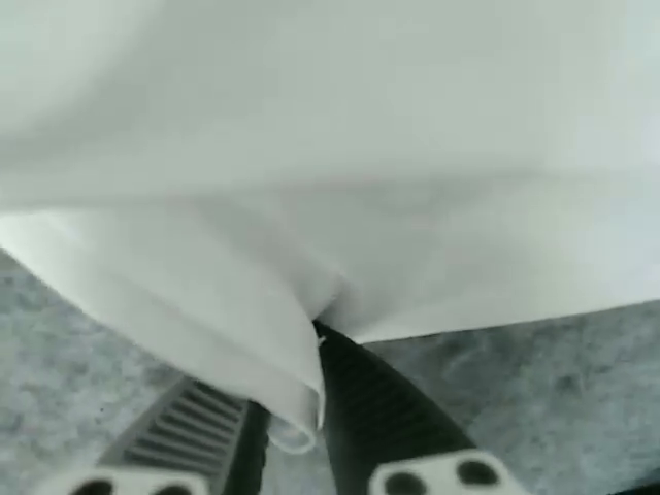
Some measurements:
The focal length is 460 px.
### The point at (43, 476) is how far from the point at (520, 386) (millimeters)?
156 millimeters

### The point at (19, 409) is how far from the point at (349, 217) (millimeters)?
104 millimeters

### The point at (174, 371) is how far from the point at (232, 355) (millimeters)?
21 millimeters

